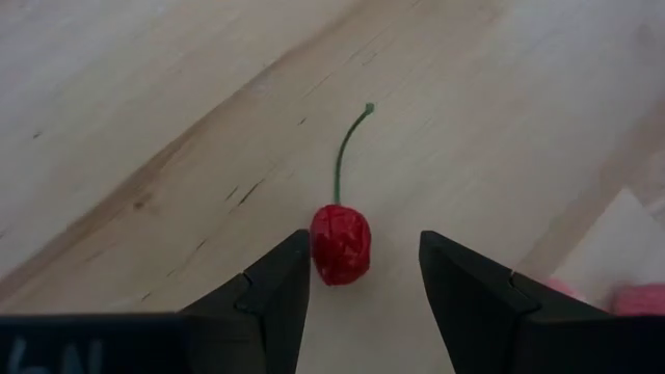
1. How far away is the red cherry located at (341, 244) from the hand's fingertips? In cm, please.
0.8
